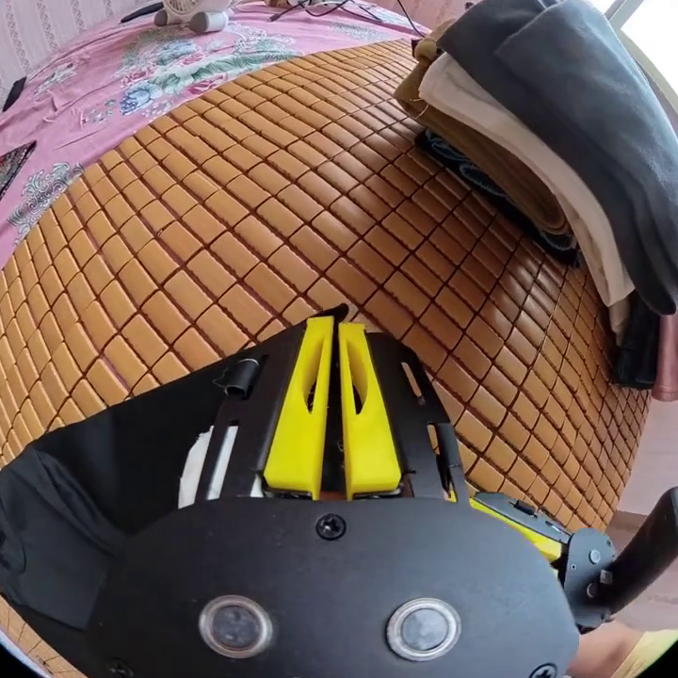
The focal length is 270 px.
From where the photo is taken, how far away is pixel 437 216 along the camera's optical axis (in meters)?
0.23

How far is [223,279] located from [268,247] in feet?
0.14

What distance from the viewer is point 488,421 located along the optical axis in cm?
20.8

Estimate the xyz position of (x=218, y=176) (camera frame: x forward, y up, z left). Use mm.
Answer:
(200, 147, 112)

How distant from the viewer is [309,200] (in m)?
0.21

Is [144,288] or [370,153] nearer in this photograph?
[144,288]

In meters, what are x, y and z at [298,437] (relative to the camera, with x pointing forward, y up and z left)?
(0.072, -0.028, 0.011)

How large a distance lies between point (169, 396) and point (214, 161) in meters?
0.21

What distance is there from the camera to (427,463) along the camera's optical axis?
0.214 ft

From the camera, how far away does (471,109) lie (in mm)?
125

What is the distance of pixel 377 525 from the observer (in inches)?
1.92

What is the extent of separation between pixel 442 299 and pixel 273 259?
14.6 centimetres

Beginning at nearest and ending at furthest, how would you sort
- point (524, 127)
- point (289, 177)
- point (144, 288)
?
point (524, 127), point (144, 288), point (289, 177)

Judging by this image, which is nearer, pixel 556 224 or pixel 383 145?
pixel 556 224

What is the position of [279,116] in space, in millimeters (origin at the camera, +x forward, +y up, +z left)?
(224, 244, 68)

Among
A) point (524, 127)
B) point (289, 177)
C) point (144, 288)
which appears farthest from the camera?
point (289, 177)

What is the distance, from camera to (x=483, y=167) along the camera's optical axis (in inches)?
8.19

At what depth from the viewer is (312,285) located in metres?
0.20

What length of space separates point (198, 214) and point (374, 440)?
0.727 feet

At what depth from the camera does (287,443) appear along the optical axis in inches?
2.76

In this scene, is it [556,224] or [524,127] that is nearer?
[524,127]

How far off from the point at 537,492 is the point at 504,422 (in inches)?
3.95

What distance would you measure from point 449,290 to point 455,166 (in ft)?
0.50
